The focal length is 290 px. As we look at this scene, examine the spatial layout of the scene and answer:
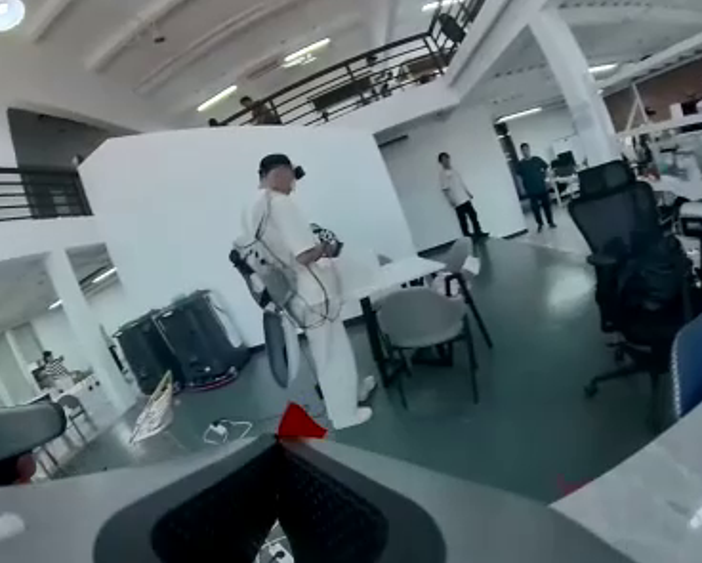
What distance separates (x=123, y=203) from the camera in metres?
3.025

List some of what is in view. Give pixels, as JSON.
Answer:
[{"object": "small red scrap", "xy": [302, 422]}]

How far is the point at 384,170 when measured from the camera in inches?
116.41

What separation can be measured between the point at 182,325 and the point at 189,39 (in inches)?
228.73

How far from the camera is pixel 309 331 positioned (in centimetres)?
153.1

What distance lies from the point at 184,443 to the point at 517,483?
87.76 inches

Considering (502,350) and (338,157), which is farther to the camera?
(338,157)

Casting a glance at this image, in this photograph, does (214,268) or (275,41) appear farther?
(275,41)

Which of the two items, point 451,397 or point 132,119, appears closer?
point 451,397

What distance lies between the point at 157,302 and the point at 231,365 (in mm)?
1476

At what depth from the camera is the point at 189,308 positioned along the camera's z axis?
2.695 metres

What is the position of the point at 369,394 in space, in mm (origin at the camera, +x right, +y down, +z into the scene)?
(142, 767, 1921)

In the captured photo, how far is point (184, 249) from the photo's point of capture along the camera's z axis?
3.143 metres

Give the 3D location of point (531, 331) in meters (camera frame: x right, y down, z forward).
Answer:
(1.316, 0.336, 1.994)

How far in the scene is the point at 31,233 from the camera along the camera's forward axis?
2.128 meters

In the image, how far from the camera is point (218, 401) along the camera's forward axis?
243.0 centimetres

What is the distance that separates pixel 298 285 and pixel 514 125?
566.4 centimetres

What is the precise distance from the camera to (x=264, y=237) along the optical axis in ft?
4.649
